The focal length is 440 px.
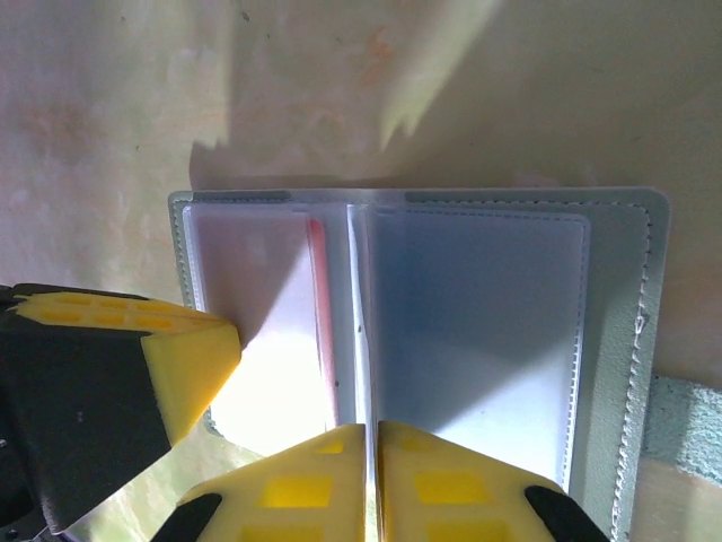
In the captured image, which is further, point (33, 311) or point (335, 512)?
point (33, 311)

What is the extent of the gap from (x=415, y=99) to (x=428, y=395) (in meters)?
0.08

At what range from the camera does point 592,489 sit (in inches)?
4.11

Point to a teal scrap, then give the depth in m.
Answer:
(683,435), 0.095 m

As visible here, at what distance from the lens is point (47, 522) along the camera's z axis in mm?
115

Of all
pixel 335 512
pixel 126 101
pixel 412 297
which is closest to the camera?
pixel 335 512

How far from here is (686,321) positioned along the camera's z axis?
0.303 ft

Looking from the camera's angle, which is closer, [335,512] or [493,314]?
[335,512]

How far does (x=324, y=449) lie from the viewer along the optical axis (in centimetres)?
7.8

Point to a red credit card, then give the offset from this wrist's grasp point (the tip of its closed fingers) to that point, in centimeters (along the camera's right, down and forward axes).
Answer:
(323, 328), offset (-1.4, -1.9, 4.3)

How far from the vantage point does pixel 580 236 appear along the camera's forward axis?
94 mm

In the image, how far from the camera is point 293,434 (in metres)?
0.16

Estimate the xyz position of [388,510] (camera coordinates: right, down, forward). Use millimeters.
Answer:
(3, 33, 60)

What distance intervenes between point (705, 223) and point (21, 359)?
0.15 metres

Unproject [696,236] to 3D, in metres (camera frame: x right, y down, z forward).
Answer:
(0.067, -0.007, 0.088)

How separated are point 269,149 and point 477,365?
9.3 centimetres

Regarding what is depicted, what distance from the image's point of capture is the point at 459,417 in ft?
0.39

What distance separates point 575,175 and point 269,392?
4.76 inches

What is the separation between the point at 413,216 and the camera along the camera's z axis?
11.4 centimetres
